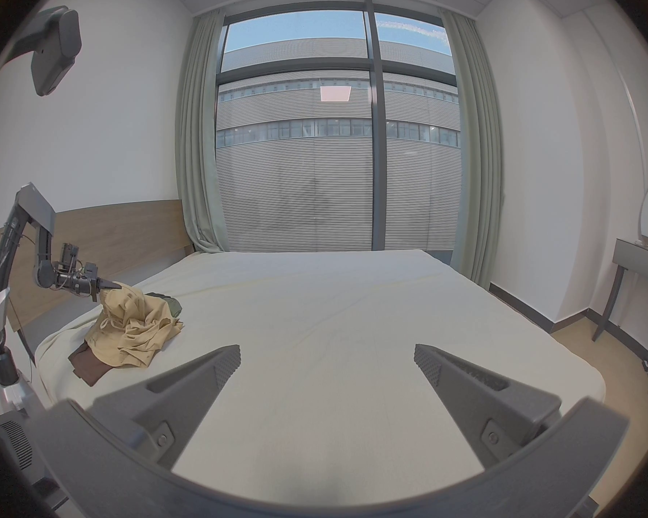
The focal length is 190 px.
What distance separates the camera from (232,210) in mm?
1498

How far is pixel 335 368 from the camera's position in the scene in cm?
42.3

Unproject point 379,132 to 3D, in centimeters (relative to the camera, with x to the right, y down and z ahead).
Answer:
(41.9, -95.2, 121.8)

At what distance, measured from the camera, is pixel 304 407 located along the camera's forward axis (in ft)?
1.060

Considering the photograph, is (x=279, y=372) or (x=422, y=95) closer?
(x=279, y=372)

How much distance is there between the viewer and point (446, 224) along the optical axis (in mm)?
1401

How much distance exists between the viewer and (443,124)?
1.178m

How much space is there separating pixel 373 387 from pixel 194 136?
184.9 centimetres

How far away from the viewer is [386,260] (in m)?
1.184

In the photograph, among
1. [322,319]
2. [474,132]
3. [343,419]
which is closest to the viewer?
[343,419]

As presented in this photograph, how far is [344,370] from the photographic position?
16.33 inches

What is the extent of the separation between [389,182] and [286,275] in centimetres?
103.9

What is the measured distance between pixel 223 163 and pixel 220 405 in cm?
167.3

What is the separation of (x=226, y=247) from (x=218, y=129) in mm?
1035

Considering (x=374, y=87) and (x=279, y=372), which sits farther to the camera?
(x=374, y=87)

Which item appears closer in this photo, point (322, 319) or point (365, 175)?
point (322, 319)

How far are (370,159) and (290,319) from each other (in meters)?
1.371

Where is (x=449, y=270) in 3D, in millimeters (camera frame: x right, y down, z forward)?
(735, 73, 980)

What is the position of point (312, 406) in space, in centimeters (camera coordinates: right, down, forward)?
(-2.4, 30.1, 32.5)

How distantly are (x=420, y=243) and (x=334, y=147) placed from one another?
1052 mm

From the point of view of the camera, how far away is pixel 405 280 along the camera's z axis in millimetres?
887

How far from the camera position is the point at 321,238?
5.199ft

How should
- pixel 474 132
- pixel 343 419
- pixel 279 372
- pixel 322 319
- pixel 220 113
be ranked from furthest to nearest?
pixel 220 113 > pixel 474 132 > pixel 322 319 > pixel 279 372 > pixel 343 419
